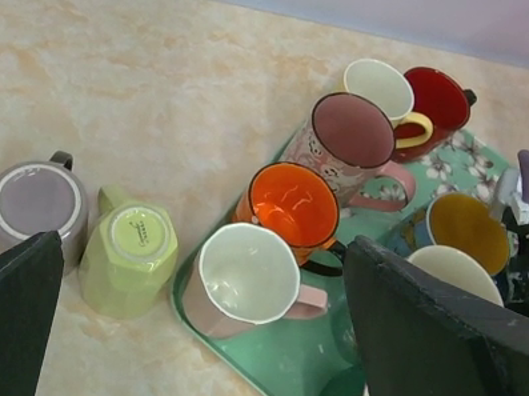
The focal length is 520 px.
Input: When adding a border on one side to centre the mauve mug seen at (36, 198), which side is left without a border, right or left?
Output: right
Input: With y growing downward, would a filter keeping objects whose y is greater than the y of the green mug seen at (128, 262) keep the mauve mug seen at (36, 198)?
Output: no
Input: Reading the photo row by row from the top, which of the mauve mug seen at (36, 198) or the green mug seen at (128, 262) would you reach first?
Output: the mauve mug
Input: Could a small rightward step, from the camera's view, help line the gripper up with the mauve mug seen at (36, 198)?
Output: no
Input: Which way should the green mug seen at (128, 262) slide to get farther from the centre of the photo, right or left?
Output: left
